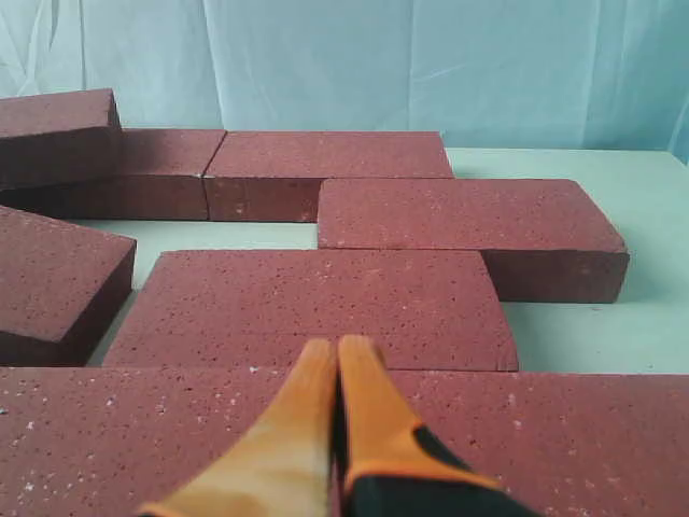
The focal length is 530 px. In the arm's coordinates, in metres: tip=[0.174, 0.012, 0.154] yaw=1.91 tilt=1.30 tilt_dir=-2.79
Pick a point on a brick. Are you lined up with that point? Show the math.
Brick: pixel (549, 247)
Where the gripper would land, going straight down: below the picture
Error right in the picture ≈ 0.154 m
Error up in the picture ≈ 0.238 m
Picture right, in the arm's axes = (cos(yaw), sin(yaw)) = (cos(1.91), sin(1.91)) = (-0.333, 0.943)
Picture up, in the arm's axes = (-sin(yaw), cos(yaw)) = (-0.943, -0.333)
Move = error right · picture right + error up · picture up = 0.154 · (-0.333, 0.943) + 0.238 · (-0.943, -0.333) = (-0.276, 0.066) m
Goal = tip + move = (0.174, 0.012) + (-0.276, 0.066) = (-0.102, 0.078) m
Length of the move = √((-0.276)² + 0.066²) = 0.284 m
Lined up (within 0.02 m)? 0.284 ≥ 0.02, so no
